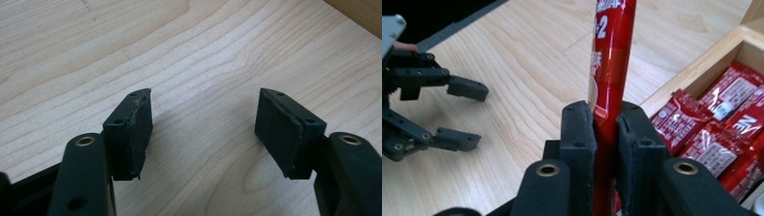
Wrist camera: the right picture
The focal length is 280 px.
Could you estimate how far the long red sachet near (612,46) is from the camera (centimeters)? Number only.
8.6
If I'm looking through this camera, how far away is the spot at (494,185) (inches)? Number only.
9.9
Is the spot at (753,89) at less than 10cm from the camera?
no
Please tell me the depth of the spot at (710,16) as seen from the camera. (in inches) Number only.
12.3
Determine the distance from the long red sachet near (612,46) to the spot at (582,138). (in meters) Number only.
0.030
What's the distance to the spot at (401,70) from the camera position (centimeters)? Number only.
25.7
